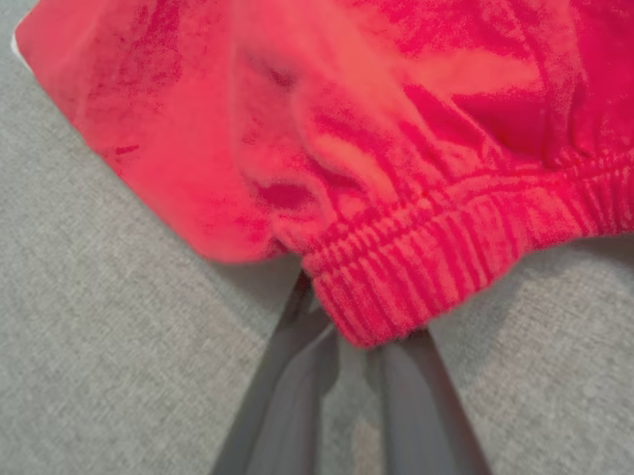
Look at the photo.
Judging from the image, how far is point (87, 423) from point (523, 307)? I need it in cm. Approx. 11.5 centimeters.
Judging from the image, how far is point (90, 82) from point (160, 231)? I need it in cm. Approx. 5.7 centimeters.
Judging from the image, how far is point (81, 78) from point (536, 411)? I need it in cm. Approx. 16.7 centimeters.
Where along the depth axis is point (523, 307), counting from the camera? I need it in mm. Approx. 115 millimeters.
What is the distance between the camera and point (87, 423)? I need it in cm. Approx. 12.7 centimeters.
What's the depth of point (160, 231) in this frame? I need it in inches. Approx. 6.0 inches.
